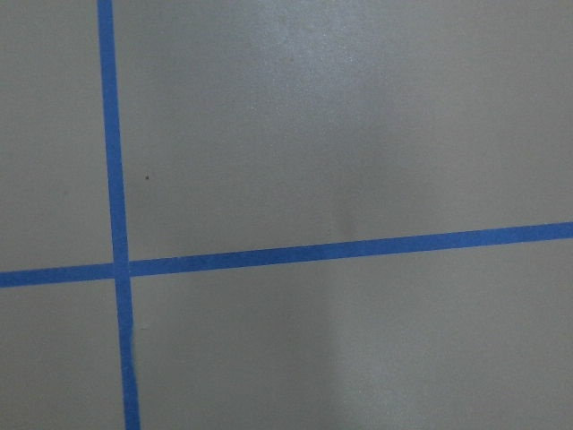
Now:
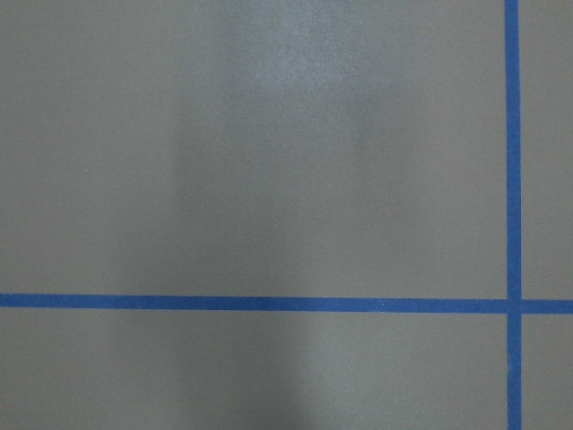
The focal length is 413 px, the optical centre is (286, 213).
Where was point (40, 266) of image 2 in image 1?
[207, 224]
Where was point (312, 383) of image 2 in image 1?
[534, 324]
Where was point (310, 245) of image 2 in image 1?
[514, 168]
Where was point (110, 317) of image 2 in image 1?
[294, 273]
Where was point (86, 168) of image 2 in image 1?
[247, 108]
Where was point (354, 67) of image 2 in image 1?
out of view
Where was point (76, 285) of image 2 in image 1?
[250, 241]
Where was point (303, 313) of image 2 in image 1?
[515, 245]
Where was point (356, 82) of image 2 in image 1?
out of view
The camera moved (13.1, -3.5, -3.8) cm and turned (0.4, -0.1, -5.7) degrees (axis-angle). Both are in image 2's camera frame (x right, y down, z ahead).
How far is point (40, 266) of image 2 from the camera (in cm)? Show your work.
Match in image 1: (207, 224)
Lens distortion: small
Corrected for the turn = (207, 224) rotated by (-0.4, 0.1, 5.7) degrees = (207, 219)
Parallax in x = 207 - 40 = 167 px
Pixels from centre = 207 - 286 = -79 px
Depth = (focal length * move right - pixels from centre * move ahead) / parallax = (413 * 13.1 - (-79) * (-3.8)) / 167 = (5410.3 - 300.2) / 167 = 5110.1 / 167 = 30.6 cm
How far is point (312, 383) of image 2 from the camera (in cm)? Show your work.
Match in image 1: (534, 324)
Lens distortion: small
Corrected for the turn = (534, 324) rotated by (-0.4, 0.1, 5.7) degrees = (523, 351)
Parallax in x = 523 - 312 = 211 px
Pixels from centre = 523 - 286 = 237 px
Depth = (focal length * move right - pixels from centre * move ahead) / parallax = (413 * 13.1 - 237 * (-3.8)) / 211 = (5410.3 - (-900.6)) / 211 = 6310.9 / 211 = 29.9 cm
